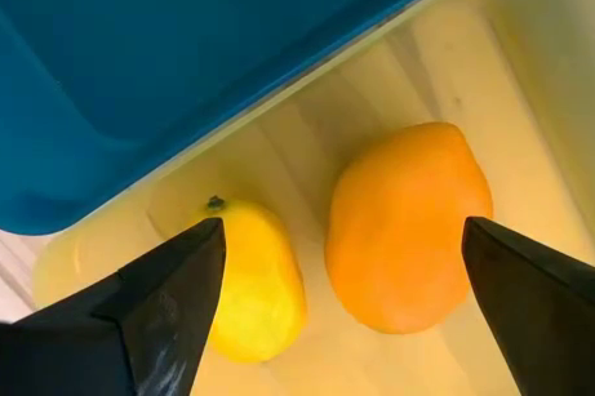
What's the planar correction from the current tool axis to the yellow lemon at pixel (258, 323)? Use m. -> Left: 0.028 metres, down: 0.048 metres
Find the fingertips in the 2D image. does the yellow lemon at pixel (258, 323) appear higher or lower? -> Lower
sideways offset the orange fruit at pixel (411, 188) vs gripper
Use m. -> Right: 0.022 metres
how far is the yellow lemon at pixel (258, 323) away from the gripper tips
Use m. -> 0.061 metres
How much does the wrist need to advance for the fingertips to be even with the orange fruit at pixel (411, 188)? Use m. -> 0.025 metres
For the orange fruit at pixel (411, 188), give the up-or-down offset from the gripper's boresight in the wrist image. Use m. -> Up: 0.004 metres
